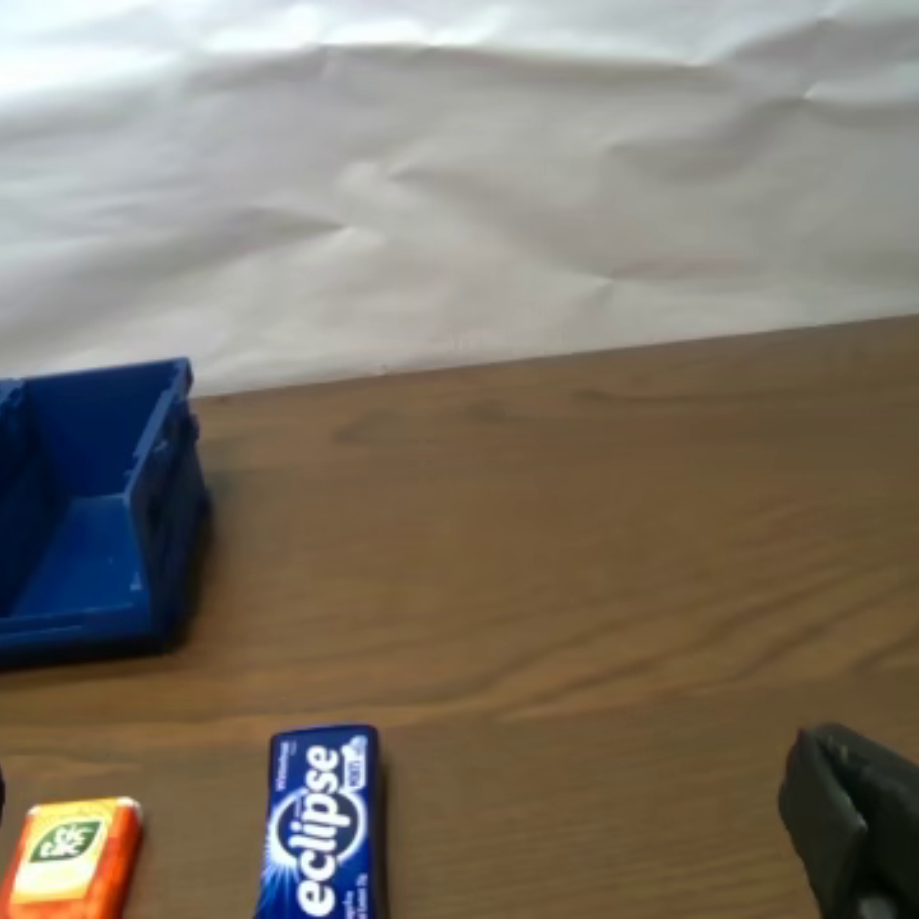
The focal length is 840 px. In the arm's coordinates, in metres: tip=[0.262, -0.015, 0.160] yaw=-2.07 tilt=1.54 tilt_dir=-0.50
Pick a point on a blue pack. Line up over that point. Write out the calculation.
Blue pack: pixel (325, 795)
Spot straight below the gripper: below the image
Error right in the image ≈ -0.043 m
Error up in the image ≈ 0.111 m
Image right, in the arm's axes = (cos(yaw), sin(yaw)) = (cos(-2.07), sin(-2.07)) = (-0.479, -0.878)
Image up, in the arm's axes = (-sin(yaw), cos(yaw)) = (0.878, -0.479)
Move = error right * image right + error up * image up = -0.043 * (-0.479, -0.878) + 0.111 * (0.878, -0.479) = (0.118, -0.015) m
New position = tip + move = (0.262, -0.015) + (0.118, -0.015) = (0.380, -0.030) m
Length of the move = sqrt(0.118^2 + (-0.015)^2) = 0.119 m
Lined up to begin with (within 0.02 m)? 0.119 >= 0.02, so no
